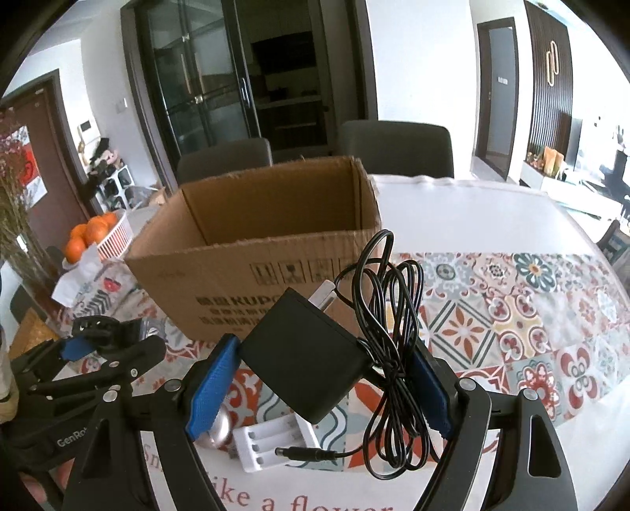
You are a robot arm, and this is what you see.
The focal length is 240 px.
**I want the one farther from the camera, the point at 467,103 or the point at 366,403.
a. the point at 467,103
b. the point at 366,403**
a

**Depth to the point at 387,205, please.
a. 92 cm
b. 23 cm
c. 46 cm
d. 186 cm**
c

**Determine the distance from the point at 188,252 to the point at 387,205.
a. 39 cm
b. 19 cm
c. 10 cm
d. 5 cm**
a

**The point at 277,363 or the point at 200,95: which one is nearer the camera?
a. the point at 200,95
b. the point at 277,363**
b

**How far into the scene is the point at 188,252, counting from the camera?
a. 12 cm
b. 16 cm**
b

